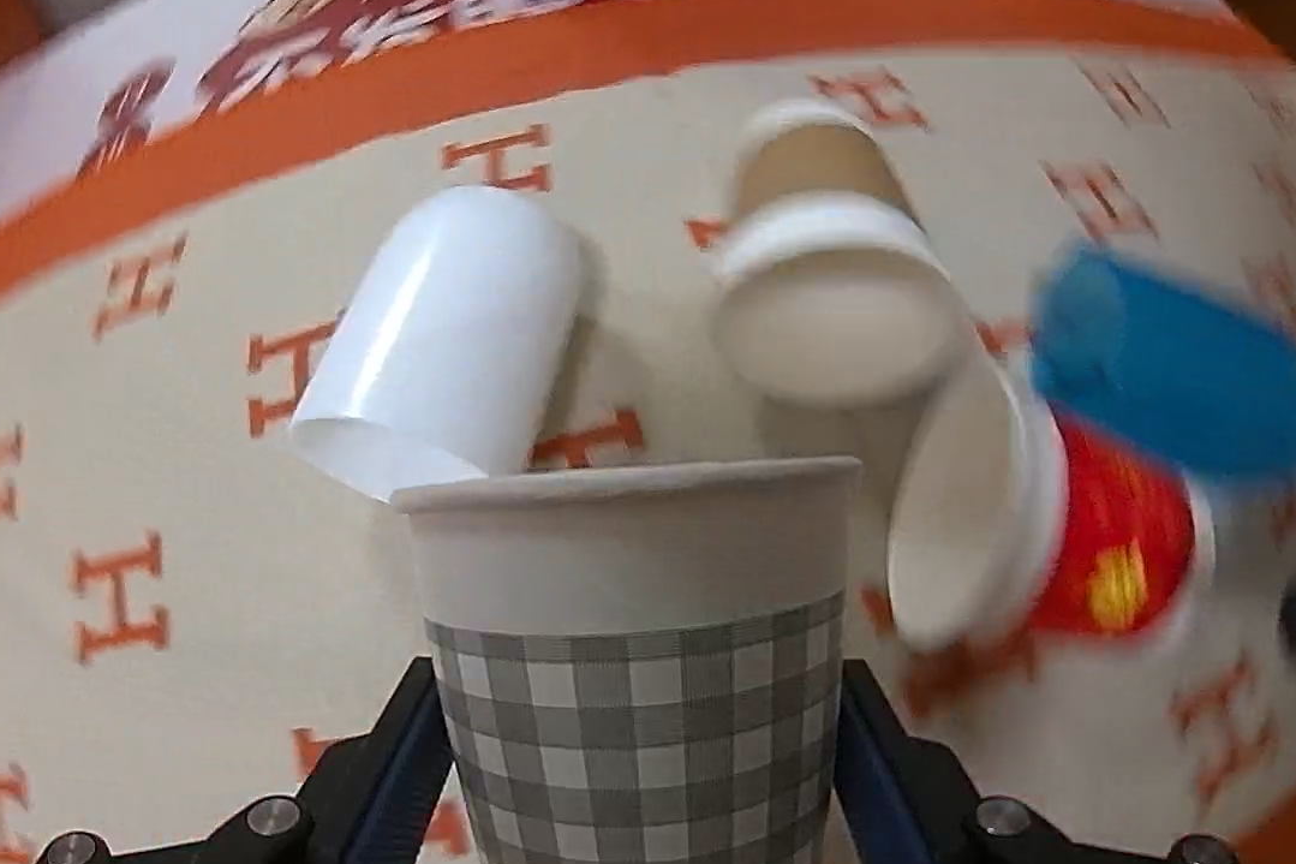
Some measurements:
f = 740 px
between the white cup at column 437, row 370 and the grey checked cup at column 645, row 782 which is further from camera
the white cup
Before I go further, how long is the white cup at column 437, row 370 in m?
approximately 0.105 m
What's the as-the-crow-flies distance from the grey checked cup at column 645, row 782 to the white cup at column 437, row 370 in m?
approximately 0.132 m
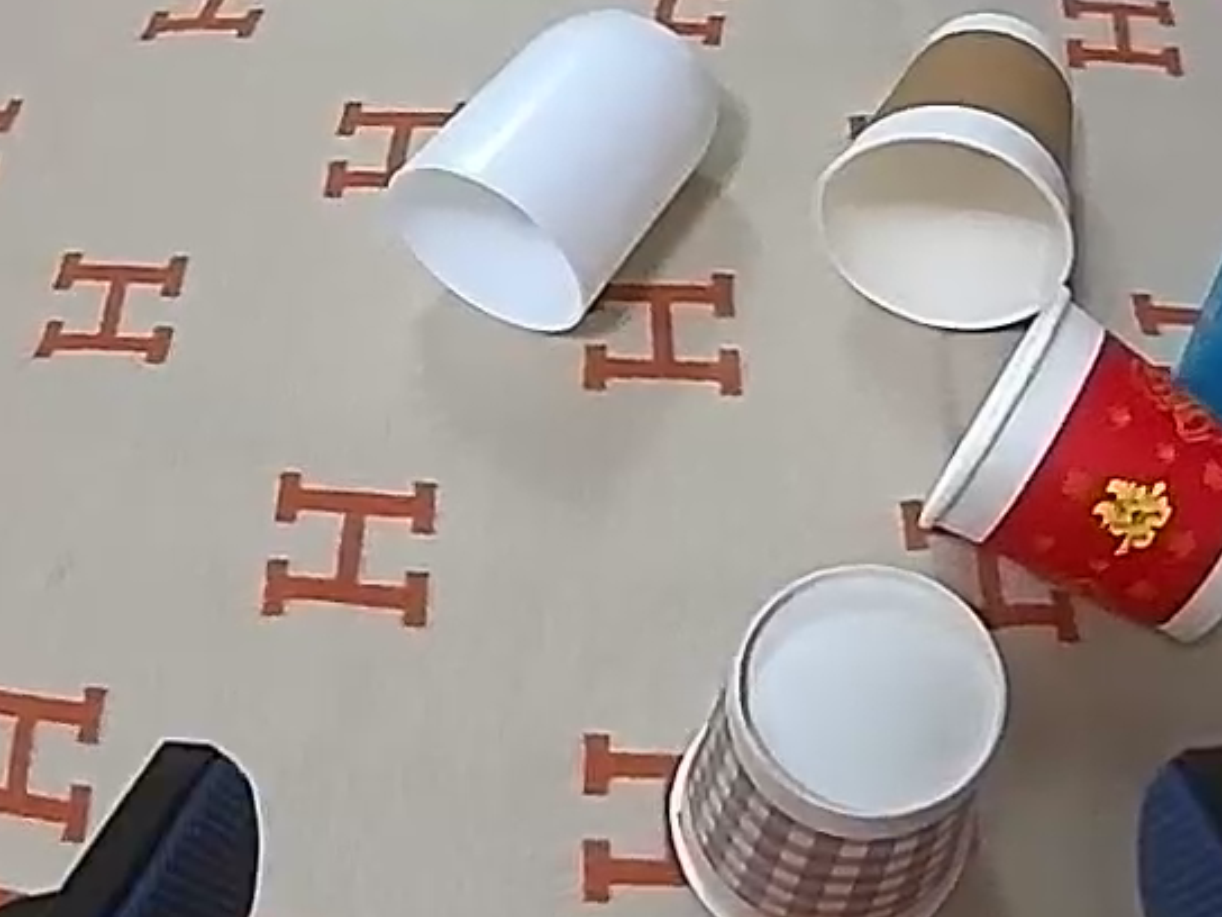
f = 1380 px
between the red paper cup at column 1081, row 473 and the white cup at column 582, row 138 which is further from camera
the white cup
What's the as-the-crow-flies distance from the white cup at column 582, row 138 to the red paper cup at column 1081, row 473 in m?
approximately 0.172 m
